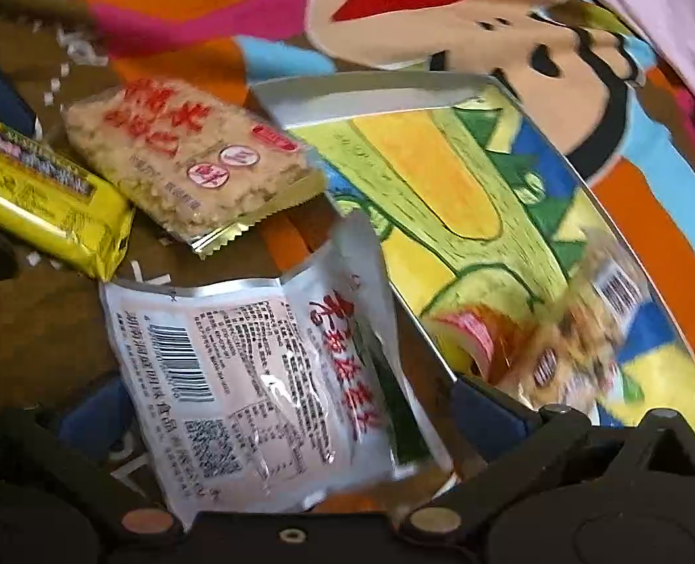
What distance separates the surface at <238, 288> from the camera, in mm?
The camera is 188 mm from the surface at <238, 288>.

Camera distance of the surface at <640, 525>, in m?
It's 0.052 m away.

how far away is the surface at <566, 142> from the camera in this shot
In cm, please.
Looks like 40.6 cm.

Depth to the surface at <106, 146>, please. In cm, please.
17.0 cm from the camera.

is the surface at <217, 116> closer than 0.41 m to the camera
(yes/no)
yes

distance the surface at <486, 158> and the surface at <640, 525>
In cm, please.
Roughly 34.6 cm.

